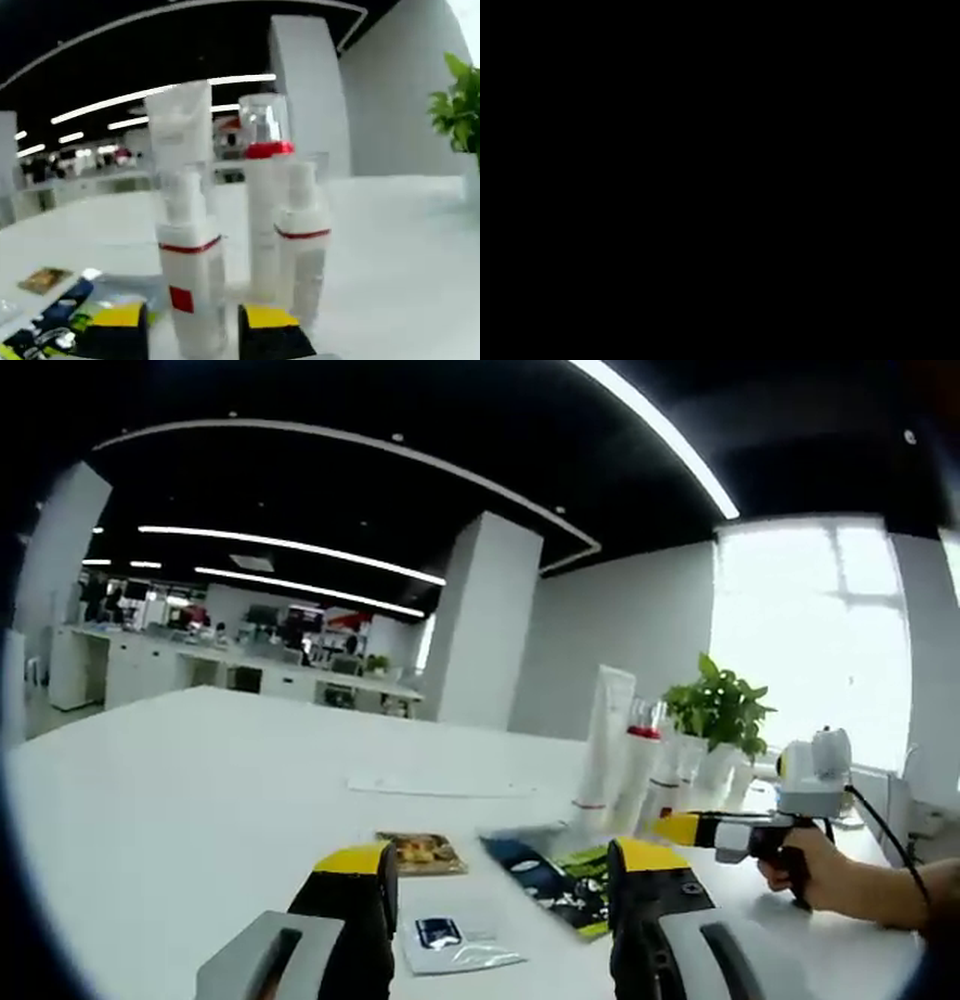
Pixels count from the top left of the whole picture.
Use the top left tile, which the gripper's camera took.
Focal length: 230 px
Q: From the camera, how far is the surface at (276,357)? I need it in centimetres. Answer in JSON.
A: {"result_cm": 6.0}
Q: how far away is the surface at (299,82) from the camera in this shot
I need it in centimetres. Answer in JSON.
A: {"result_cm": 245.9}
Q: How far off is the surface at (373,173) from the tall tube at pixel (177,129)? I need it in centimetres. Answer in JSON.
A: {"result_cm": 319.4}
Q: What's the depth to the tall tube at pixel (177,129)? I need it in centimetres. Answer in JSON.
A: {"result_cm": 17.9}
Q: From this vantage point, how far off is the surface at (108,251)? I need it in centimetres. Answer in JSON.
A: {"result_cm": 31.9}
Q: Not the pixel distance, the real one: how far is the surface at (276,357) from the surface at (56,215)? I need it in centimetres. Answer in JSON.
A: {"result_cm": 85.6}
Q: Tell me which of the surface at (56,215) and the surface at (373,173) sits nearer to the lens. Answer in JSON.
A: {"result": "surface at (56,215)"}
